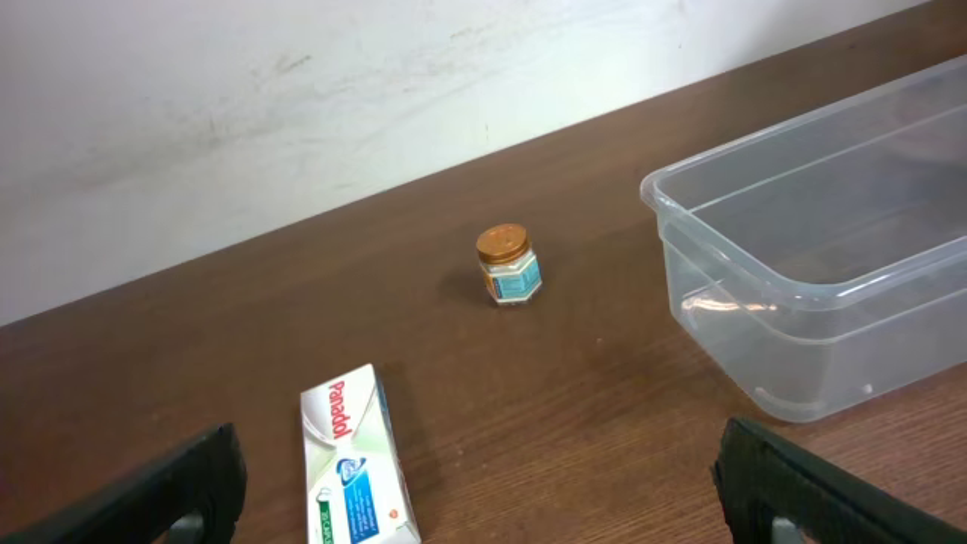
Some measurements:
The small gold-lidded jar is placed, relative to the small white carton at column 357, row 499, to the right in this shot.
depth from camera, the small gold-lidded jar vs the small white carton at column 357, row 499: farther
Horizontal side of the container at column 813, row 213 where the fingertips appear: left
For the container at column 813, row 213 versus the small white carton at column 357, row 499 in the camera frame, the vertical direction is up.
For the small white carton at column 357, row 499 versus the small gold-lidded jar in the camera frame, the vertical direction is down.
